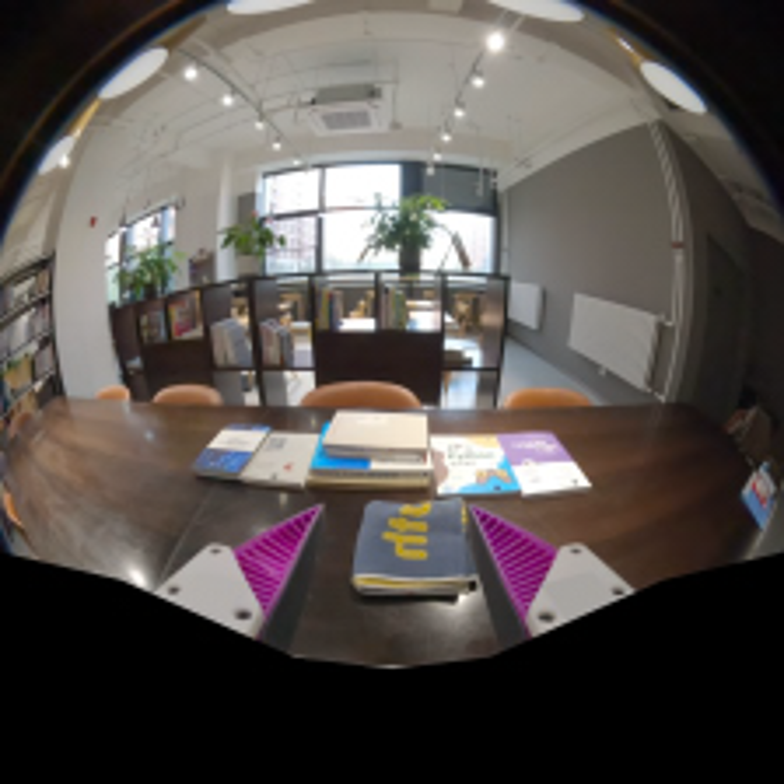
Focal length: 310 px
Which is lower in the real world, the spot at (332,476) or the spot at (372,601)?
The spot at (372,601).
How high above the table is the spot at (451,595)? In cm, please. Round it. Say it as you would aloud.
Zero centimetres.
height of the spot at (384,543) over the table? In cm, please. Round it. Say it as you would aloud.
Four centimetres.
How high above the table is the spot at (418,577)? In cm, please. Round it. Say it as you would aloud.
Three centimetres.
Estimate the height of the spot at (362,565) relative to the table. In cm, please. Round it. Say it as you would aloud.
Three centimetres.
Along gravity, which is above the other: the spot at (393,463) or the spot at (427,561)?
The spot at (393,463).
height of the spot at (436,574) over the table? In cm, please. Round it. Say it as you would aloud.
Three centimetres.
